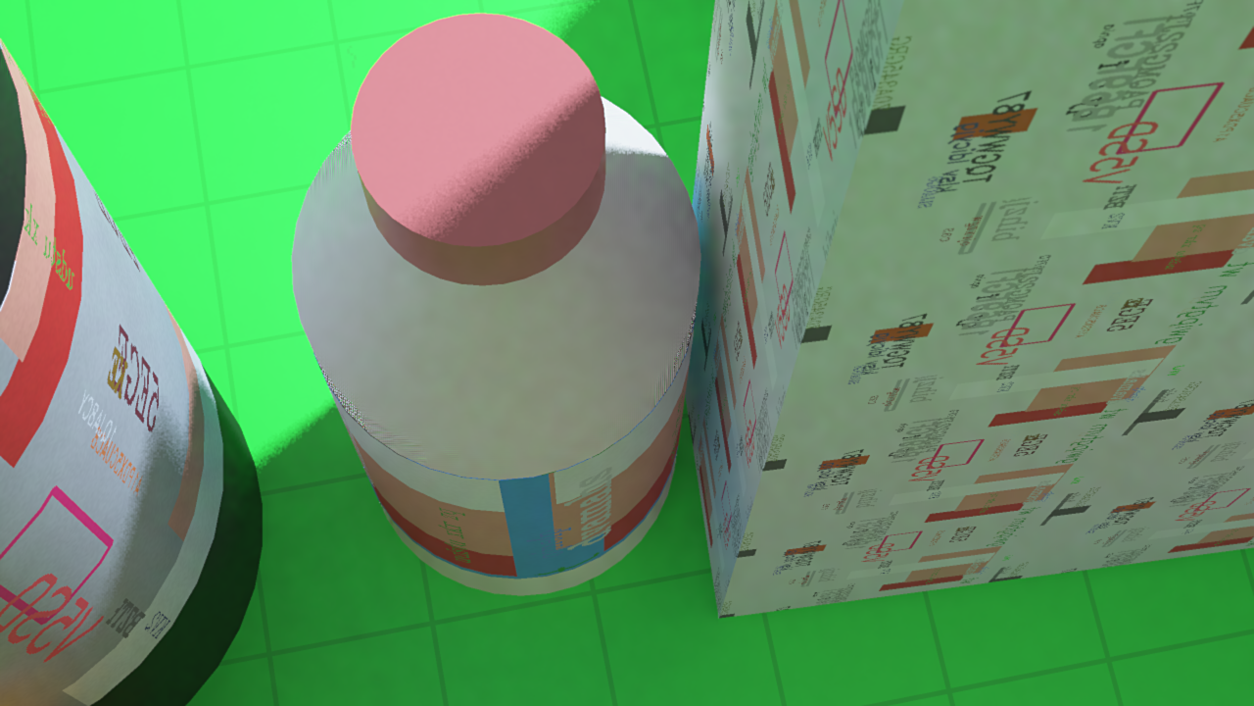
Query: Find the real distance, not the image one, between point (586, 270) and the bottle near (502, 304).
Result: Around 1.2 centimetres, point to point.
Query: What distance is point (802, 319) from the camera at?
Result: It's 20.4 centimetres away.
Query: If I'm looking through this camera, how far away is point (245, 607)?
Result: It's about 35.2 centimetres away.
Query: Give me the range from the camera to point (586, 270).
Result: The camera is 24.9 centimetres from point (586, 270).
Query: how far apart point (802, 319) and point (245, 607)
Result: 17.8 centimetres
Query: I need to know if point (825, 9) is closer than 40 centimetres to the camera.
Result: yes
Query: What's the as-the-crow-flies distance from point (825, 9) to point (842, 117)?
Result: The distance is about 1.0 centimetres.
